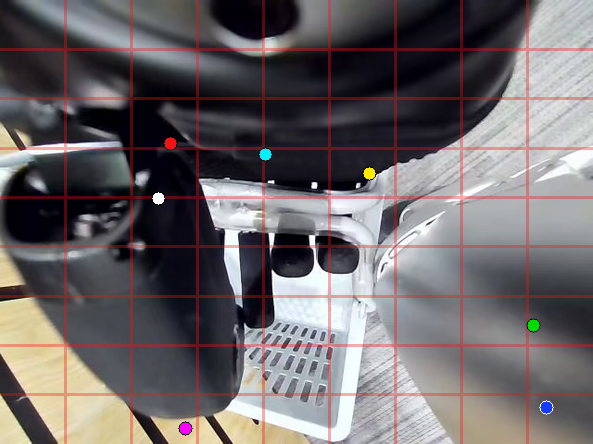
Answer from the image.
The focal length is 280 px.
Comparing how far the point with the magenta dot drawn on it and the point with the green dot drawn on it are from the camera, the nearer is the point with the green dot drawn on it.
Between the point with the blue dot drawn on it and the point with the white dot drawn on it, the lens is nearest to the point with the white dot drawn on it.
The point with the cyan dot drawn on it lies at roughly 6 centimeters from the camera.
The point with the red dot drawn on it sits 5 centimeters from the camera.
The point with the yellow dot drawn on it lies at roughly 7 centimeters from the camera.
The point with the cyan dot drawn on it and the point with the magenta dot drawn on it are 37 centimeters apart.
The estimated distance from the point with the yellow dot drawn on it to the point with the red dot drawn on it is 4 centimeters.
